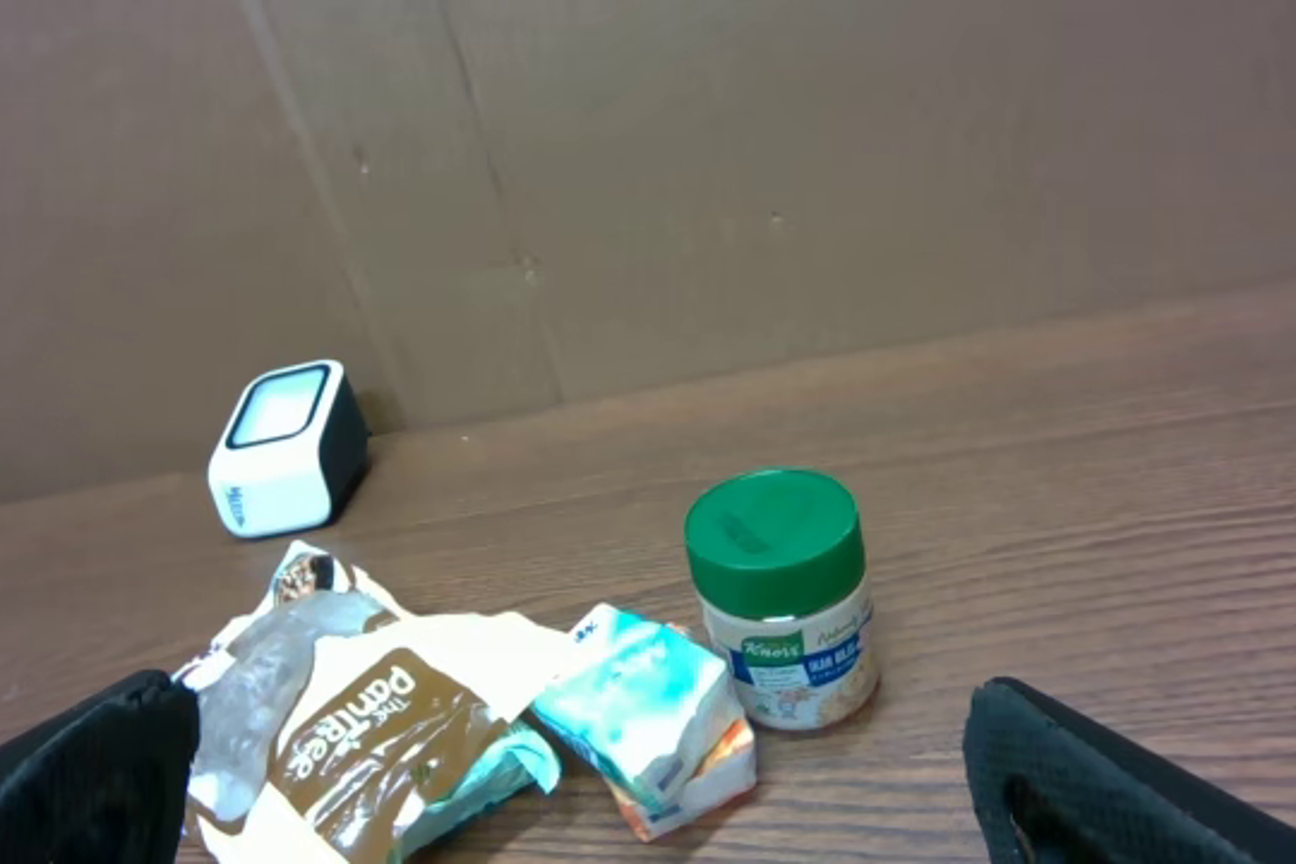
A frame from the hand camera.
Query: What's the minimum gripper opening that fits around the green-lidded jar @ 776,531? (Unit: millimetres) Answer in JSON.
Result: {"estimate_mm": 58}
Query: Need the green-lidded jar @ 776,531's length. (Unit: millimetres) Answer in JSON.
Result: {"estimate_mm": 98}
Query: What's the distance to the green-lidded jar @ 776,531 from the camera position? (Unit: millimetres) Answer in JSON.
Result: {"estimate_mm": 281}
